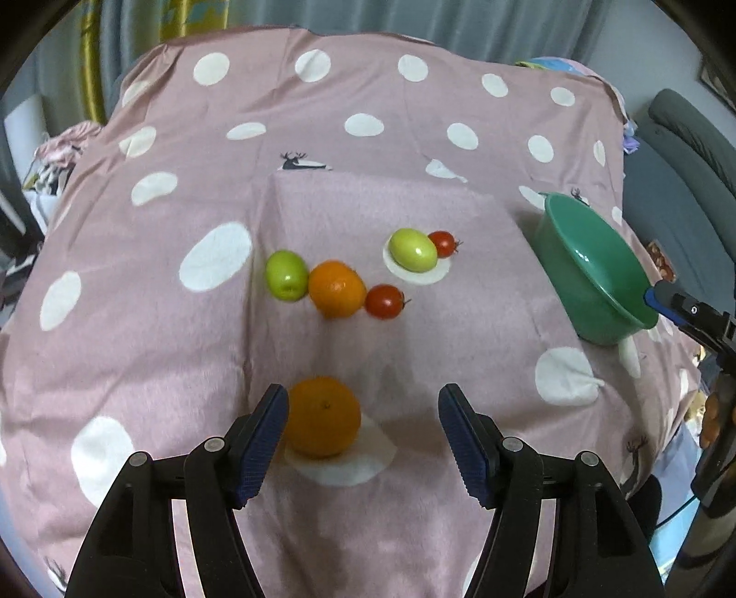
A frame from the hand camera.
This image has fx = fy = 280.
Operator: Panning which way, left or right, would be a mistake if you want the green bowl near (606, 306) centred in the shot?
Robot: left
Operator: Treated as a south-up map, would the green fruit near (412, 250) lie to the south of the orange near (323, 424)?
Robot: yes
